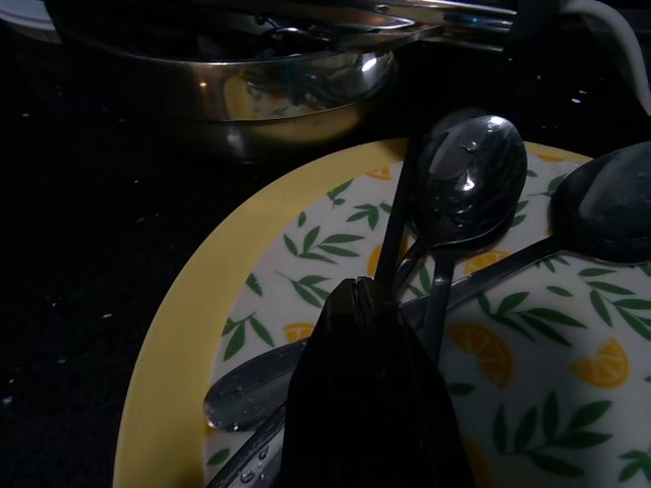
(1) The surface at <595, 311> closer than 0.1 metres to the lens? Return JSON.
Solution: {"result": false}
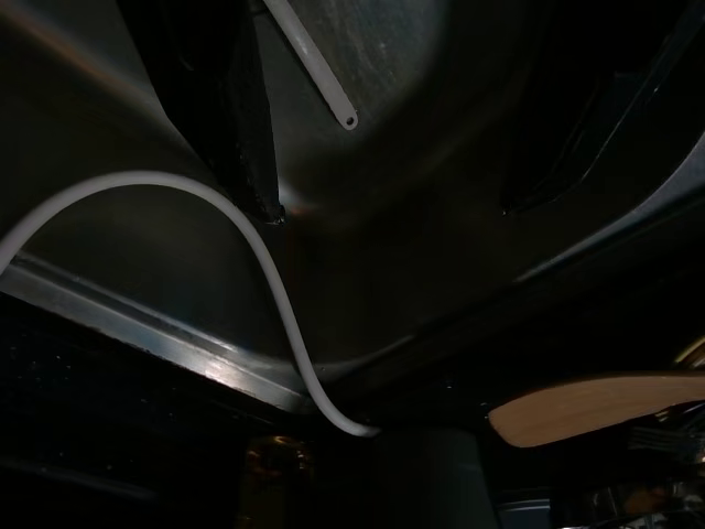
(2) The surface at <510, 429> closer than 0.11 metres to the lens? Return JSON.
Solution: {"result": false}
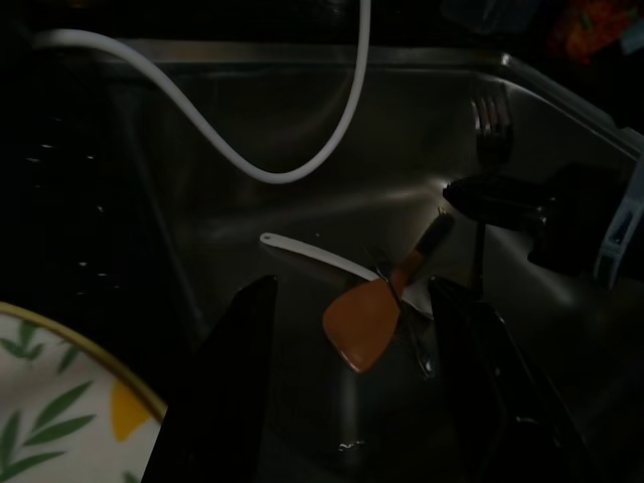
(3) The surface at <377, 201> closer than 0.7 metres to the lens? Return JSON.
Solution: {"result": true}
